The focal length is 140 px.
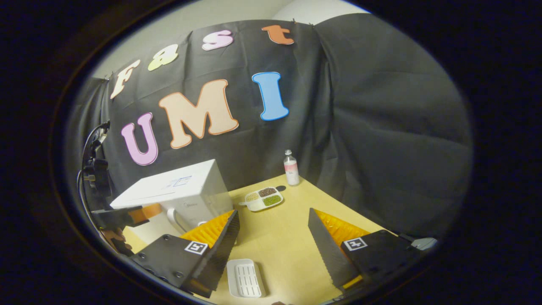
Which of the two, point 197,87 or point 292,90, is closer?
point 197,87

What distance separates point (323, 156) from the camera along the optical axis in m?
0.87

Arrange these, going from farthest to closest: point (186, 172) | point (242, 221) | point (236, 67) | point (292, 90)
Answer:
1. point (292, 90)
2. point (236, 67)
3. point (242, 221)
4. point (186, 172)

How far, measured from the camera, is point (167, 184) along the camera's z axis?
1.032 feet

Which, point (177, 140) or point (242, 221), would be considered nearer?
point (242, 221)

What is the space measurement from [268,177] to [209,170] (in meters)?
0.43

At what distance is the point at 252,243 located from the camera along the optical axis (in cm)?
34.2

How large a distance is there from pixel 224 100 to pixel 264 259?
0.72 metres

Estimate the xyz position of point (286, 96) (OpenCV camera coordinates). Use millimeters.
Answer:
(86, -368, 661)

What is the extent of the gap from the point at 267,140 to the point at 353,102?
0.57 metres

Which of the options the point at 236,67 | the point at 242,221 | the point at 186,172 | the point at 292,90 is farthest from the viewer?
the point at 292,90

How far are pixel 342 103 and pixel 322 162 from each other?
1.509 ft

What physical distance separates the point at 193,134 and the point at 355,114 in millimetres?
882

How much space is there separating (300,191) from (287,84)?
0.62 metres

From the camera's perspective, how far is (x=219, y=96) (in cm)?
56.0

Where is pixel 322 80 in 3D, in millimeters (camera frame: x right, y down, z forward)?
(325, -546, 683)

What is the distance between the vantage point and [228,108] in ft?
1.95

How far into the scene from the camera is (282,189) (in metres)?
0.63

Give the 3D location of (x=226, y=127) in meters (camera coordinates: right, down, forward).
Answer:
(-0.211, -0.164, 0.619)

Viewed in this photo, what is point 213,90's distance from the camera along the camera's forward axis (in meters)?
0.54

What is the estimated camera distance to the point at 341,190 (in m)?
0.91

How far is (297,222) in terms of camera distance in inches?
15.96

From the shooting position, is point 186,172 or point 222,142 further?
point 222,142
